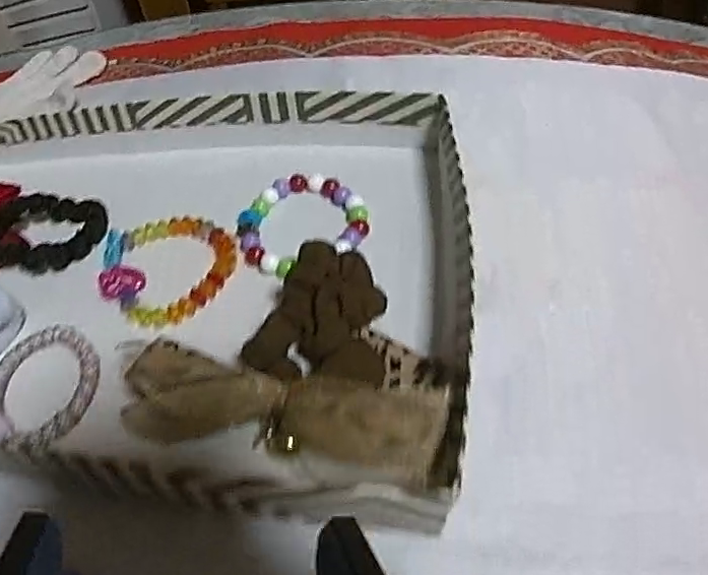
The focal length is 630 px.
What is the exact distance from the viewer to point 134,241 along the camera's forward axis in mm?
303

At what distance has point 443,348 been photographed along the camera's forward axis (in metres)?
0.246

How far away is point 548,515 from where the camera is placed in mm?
207

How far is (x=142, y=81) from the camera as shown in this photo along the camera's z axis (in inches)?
17.46

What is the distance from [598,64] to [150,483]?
0.432 metres

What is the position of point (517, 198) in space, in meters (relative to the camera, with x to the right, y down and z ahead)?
(0.089, -0.048, 0.326)

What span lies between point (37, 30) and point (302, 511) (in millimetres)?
1097

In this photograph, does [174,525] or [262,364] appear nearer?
[174,525]

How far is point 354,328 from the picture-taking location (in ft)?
0.806

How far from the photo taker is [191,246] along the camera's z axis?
0.303m

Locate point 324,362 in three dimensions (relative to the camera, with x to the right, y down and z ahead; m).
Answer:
(-0.011, 0.027, 0.226)

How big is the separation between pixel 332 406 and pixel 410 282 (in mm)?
95

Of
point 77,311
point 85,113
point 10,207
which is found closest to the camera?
point 77,311

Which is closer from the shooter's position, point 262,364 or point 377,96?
point 262,364

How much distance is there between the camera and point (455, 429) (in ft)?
0.623

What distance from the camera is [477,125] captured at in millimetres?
375

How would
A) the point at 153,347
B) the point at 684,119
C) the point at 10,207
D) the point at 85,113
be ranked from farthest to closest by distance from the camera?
1. the point at 684,119
2. the point at 85,113
3. the point at 10,207
4. the point at 153,347

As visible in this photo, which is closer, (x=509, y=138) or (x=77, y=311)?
(x=77, y=311)

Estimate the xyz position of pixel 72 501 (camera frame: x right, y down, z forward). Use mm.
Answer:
(-105, 81, 209)

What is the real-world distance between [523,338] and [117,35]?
46.9cm

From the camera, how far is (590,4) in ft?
2.698

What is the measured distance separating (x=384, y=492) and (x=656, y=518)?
4.48 inches

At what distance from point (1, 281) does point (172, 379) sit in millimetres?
153
